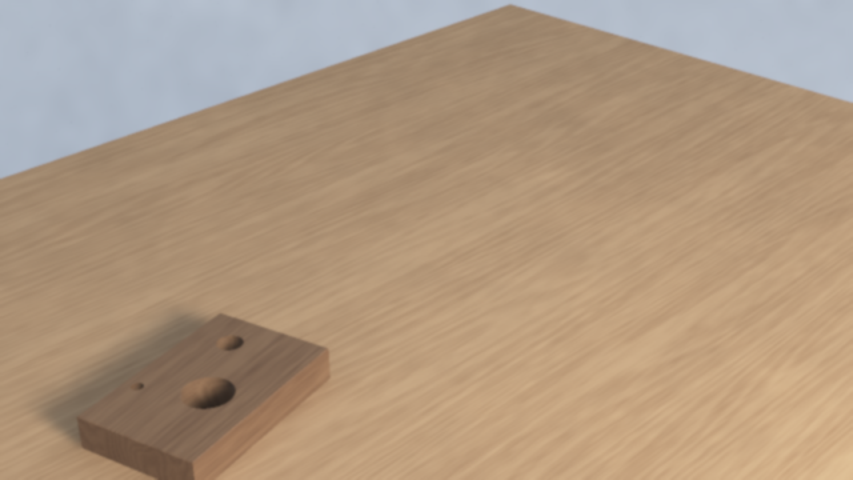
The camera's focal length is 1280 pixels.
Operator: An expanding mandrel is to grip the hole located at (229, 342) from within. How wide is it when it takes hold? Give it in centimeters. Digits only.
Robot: 1.4
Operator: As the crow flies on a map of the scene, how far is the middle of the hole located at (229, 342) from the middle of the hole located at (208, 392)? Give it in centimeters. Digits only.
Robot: 4.4
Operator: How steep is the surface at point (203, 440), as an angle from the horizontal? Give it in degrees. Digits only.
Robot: 0
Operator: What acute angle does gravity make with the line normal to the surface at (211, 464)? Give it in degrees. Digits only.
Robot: 90
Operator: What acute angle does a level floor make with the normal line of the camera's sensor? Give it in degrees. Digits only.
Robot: 28
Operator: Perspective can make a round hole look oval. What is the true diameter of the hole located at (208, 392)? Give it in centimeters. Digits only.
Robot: 2.7
